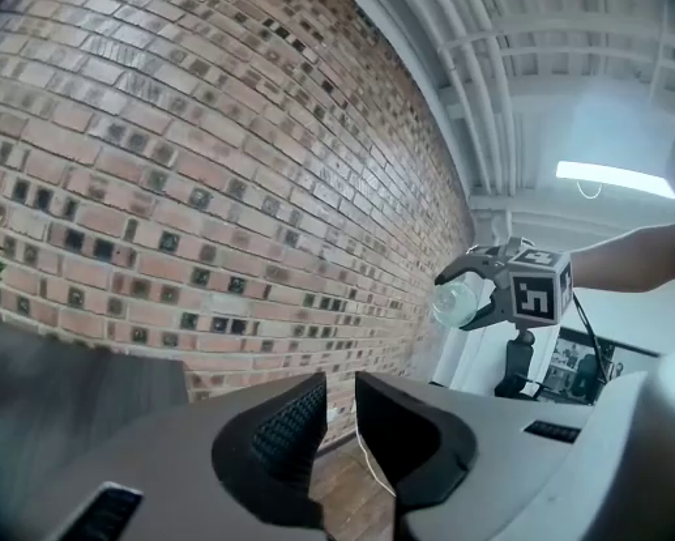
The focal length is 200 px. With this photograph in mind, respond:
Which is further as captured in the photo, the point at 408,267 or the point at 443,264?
the point at 443,264

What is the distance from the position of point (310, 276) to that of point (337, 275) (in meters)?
0.13

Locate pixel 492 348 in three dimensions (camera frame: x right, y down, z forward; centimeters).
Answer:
(189.6, 95.7, 193.6)

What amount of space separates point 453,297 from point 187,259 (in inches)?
22.27

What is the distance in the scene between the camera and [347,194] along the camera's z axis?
2.342 feet

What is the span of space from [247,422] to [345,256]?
2.351 ft

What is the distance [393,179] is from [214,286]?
0.87 meters

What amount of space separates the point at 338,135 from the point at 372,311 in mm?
803

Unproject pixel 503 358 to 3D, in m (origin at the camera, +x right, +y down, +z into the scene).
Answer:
(1.999, 1.073, 1.831)

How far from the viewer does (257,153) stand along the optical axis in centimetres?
46.7

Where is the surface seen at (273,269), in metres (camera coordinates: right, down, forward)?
(-0.191, -0.002, 0.574)

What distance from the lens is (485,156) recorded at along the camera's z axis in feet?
4.47

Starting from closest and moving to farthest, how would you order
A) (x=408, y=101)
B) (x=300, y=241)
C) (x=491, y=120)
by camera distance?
1. (x=300, y=241)
2. (x=408, y=101)
3. (x=491, y=120)

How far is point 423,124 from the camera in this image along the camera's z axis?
3.317 ft

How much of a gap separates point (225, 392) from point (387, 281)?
0.86 meters

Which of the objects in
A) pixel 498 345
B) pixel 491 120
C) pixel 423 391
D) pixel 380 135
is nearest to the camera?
pixel 423 391

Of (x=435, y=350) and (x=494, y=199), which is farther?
(x=435, y=350)

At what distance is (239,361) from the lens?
0.54 metres

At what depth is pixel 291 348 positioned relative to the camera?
67.5 cm

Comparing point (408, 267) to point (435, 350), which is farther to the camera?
point (435, 350)

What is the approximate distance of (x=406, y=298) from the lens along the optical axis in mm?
1233

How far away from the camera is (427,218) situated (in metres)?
1.23

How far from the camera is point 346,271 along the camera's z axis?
791mm
